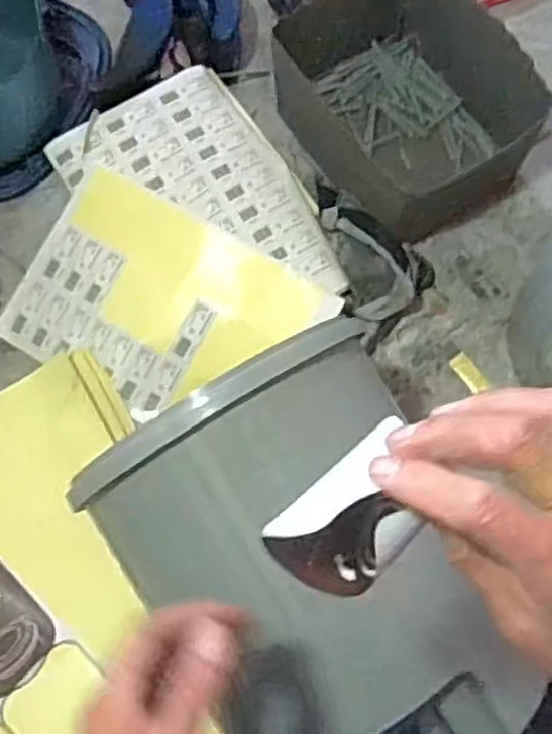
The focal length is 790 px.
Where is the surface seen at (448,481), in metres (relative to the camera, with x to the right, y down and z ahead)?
(0.057, 0.036, 0.264)

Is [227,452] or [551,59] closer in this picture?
[227,452]

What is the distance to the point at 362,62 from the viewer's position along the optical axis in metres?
0.83

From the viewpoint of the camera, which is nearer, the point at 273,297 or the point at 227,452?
the point at 227,452

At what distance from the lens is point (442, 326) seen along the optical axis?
75.5cm

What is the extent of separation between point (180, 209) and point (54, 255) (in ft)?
0.43

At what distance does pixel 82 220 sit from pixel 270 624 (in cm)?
43.6

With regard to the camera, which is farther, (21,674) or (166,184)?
(166,184)

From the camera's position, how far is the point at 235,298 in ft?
2.35

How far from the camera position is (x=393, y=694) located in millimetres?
461

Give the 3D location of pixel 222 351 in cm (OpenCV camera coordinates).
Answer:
(-4.8, -1.8, 72.0)

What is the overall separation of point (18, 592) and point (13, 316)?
0.819 feet

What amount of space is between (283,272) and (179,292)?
98mm

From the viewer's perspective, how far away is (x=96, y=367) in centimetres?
72.7

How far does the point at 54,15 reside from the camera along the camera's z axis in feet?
2.79

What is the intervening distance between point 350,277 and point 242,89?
26.7 centimetres

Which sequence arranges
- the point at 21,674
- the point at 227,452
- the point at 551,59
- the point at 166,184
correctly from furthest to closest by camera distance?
1. the point at 551,59
2. the point at 166,184
3. the point at 21,674
4. the point at 227,452

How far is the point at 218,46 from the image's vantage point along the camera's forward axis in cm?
80.1

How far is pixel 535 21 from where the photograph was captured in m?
0.84

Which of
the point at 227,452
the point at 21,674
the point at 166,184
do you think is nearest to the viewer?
the point at 227,452

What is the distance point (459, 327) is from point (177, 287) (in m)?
0.27

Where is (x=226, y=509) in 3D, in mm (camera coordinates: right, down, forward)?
(-28, 79, 464)

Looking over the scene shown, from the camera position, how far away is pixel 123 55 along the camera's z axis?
79.9 centimetres
